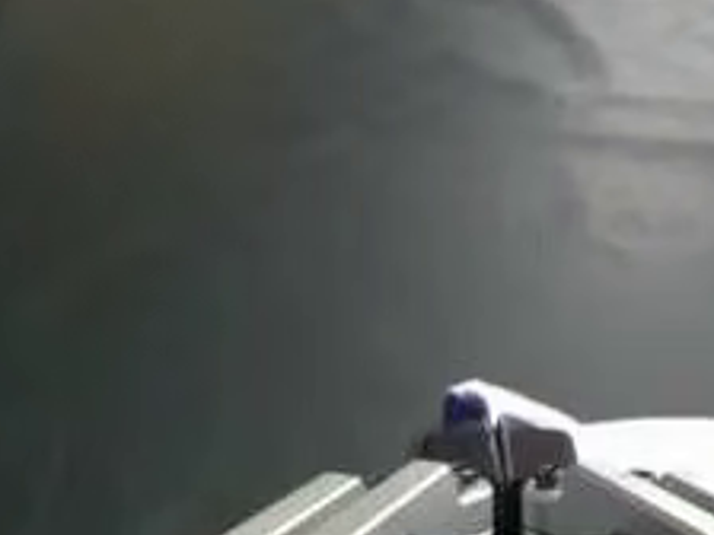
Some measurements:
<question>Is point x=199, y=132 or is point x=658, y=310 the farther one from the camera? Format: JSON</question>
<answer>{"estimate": "point x=199, y=132"}</answer>
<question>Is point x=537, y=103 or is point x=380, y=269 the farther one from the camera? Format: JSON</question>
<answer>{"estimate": "point x=537, y=103"}</answer>
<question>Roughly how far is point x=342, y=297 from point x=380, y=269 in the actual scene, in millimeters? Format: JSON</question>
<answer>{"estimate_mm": 24}</answer>
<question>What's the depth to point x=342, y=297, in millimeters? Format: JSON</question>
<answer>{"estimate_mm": 374}</answer>
